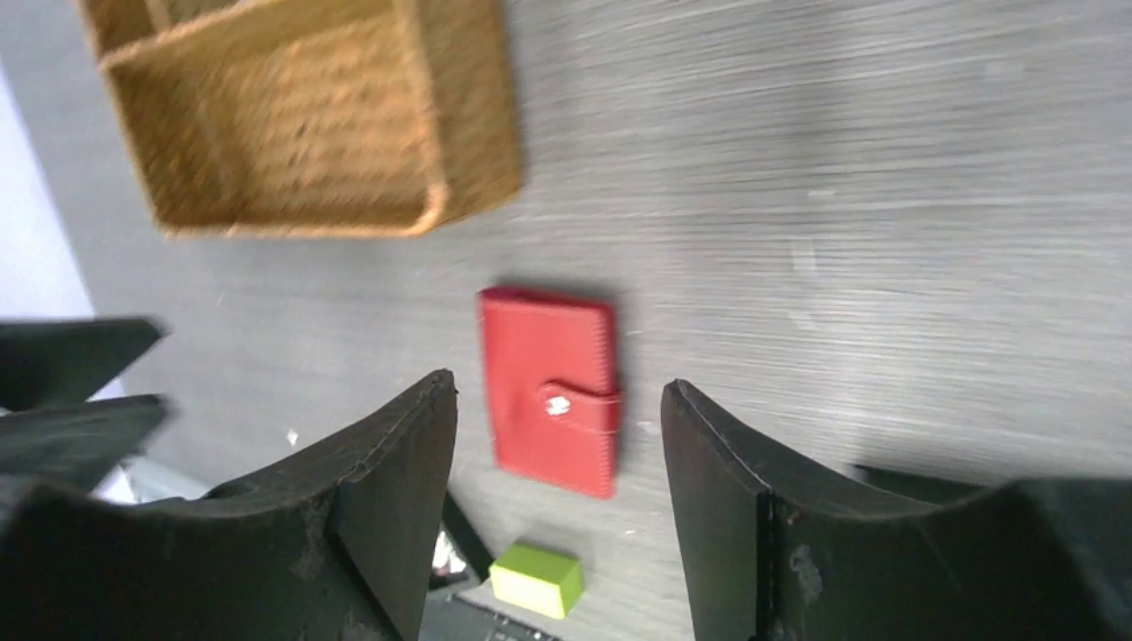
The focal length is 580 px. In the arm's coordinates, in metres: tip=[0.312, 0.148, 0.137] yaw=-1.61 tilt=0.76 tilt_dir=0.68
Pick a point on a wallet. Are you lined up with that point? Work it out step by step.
Wallet: at (547, 330)
Where the gripper would land if lowered straight down: (715, 281)
Error right in the image ≈ -0.074 m
Error up in the image ≈ -0.031 m
Image right, in the arm's axes = (cos(yaw), sin(yaw)) = (cos(-1.61), sin(-1.61)) = (-0.039, -0.999)
Image up, in the arm's axes = (-sin(yaw), cos(yaw)) = (0.999, -0.039)
Move = error right × image right + error up × image up = -0.074 × (-0.039, -0.999) + (-0.031) × (0.999, -0.039) = (-0.028, 0.075) m
Target = tip + move = (0.312, 0.148) + (-0.028, 0.075) = (0.284, 0.223) m
Distance to move = √((-0.028)² + 0.075²) = 0.080 m
Lined up (within 0.02 m)? 0.080 ≥ 0.02, so no
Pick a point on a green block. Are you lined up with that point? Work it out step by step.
Green block: at (535, 574)
Where the gripper would land if lowered straight down: (715, 281)
Error right in the image ≈ -0.089 m
Error up in the image ≈ -0.193 m
Image right, in the arm's axes = (cos(yaw), sin(yaw)) = (cos(-1.61), sin(-1.61)) = (-0.039, -0.999)
Image up, in the arm's axes = (-sin(yaw), cos(yaw)) = (0.999, -0.039)
Move = error right × image right + error up × image up = -0.089 × (-0.039, -0.999) + (-0.193) × (0.999, -0.039) = (-0.189, 0.096) m
Target = tip + move = (0.312, 0.148) + (-0.189, 0.096) = (0.123, 0.244) m
Distance to move = √((-0.189)² + 0.096²) = 0.212 m
Lined up (within 0.02 m)? 0.212 ≥ 0.02, so no
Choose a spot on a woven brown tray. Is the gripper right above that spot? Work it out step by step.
Woven brown tray: at (317, 112)
Where the gripper would land if lowered straight down: (715, 281)
Error right in the image ≈ -0.246 m
Error up in the image ≈ 0.069 m
Image right, in the arm's axes = (cos(yaw), sin(yaw)) = (cos(-1.61), sin(-1.61)) = (-0.039, -0.999)
Image up, in the arm's axes = (-sin(yaw), cos(yaw)) = (0.999, -0.039)
Move = error right × image right + error up × image up = -0.246 × (-0.039, -0.999) + 0.069 × (0.999, -0.039) = (0.079, 0.243) m
Target = tip + move = (0.312, 0.148) + (0.079, 0.243) = (0.391, 0.391) m
Distance to move = √(0.079² + 0.243²) = 0.256 m
Lined up (within 0.02 m)? 0.256 ≥ 0.02, so no
